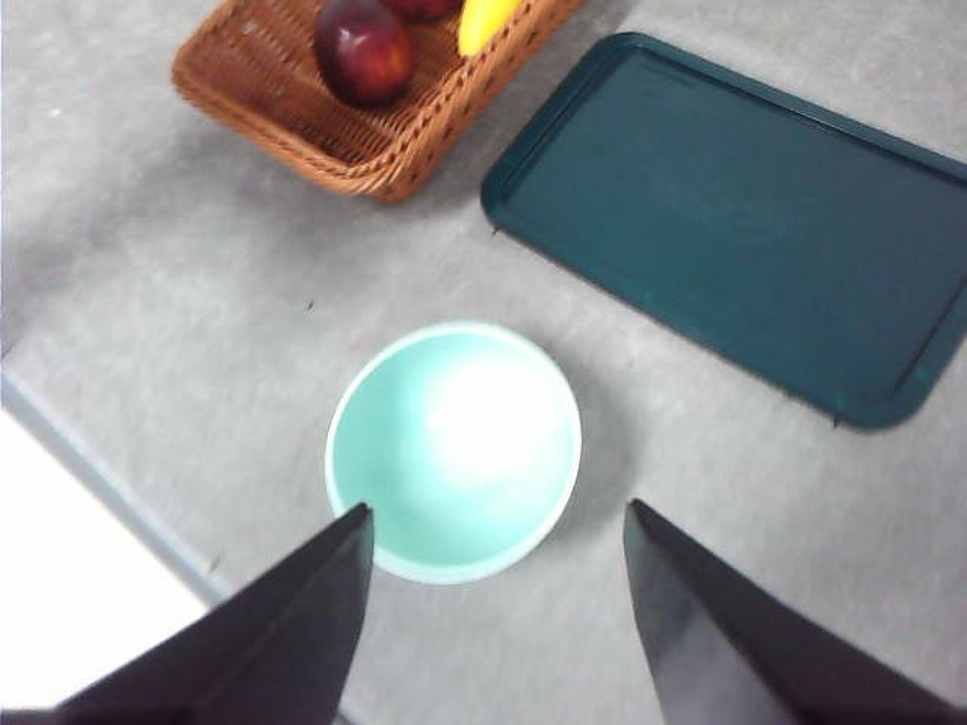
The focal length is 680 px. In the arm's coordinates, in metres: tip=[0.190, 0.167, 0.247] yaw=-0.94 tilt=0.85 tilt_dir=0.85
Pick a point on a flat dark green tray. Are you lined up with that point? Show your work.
Flat dark green tray: pixel (741, 219)
Going straight down, the gripper lands at: (607, 628)
Error right in the picture ~ 0.089 m
Error up in the picture ~ 0.213 m
Picture right, in the arm's axes = (cos(yaw), sin(yaw)) = (cos(-0.94), sin(-0.94)) = (0.590, -0.808)
Picture up, in the arm's axes = (-sin(yaw), cos(yaw)) = (0.808, 0.590)
Move = error right * picture right + error up * picture up = 0.089 * (0.590, -0.808) + 0.213 * (0.808, 0.590) = (0.225, 0.054) m
New position = tip + move = (0.190, 0.167) + (0.225, 0.054) = (0.415, 0.221) m
Length of the move = sqrt(0.225**2 + 0.054**2) = 0.231 m
Lined up (within 0.02 m)? 0.231 >= 0.02, so no
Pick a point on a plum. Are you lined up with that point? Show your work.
Plum: pixel (364, 50)
Going straight down, the gripper lands at: (607, 628)
Error right in the picture ~ -0.120 m
Error up in the picture ~ 0.326 m
Picture right, in the arm's axes = (cos(yaw), sin(yaw)) = (cos(-0.94), sin(-0.94)) = (0.590, -0.808)
Picture up, in the arm's axes = (-sin(yaw), cos(yaw)) = (0.808, 0.590)
Move = error right * picture right + error up * picture up = -0.120 * (0.590, -0.808) + 0.326 * (0.808, 0.590) = (0.193, 0.289) m
New position = tip + move = (0.190, 0.167) + (0.193, 0.289) = (0.383, 0.456) m
Length of the move = sqrt(0.193**2 + 0.289**2) = 0.348 m
Lined up (within 0.02 m)? 0.348 >= 0.02, so no
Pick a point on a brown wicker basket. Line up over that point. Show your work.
Brown wicker basket: pixel (274, 98)
Going straight down, the gripper lands at: (607, 628)
Error right in the picture ~ -0.206 m
Error up in the picture ~ 0.346 m
Picture right, in the arm's axes = (cos(yaw), sin(yaw)) = (cos(-0.94), sin(-0.94)) = (0.590, -0.808)
Picture up, in the arm's axes = (-sin(yaw), cos(yaw)) = (0.808, 0.590)
Move = error right * picture right + error up * picture up = -0.206 * (0.590, -0.808) + 0.346 * (0.808, 0.590) = (0.158, 0.371) m
New position = tip + move = (0.190, 0.167) + (0.158, 0.371) = (0.348, 0.538) m
Length of the move = sqrt(0.158**2 + 0.371**2) = 0.403 m
Lined up already (within 0.02 m)? 0.403 >= 0.02, so no
